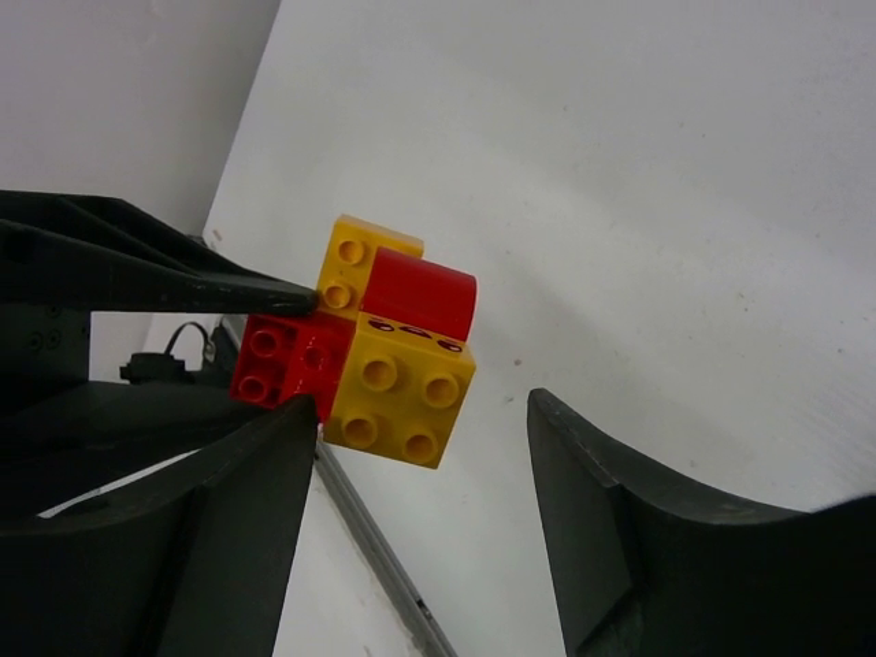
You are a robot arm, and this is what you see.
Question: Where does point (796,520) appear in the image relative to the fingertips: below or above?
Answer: below

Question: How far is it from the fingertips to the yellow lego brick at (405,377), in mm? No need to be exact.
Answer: ~17mm

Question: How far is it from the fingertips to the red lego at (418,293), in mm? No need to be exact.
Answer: ~31mm

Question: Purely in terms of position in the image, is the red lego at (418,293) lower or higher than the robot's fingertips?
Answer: higher

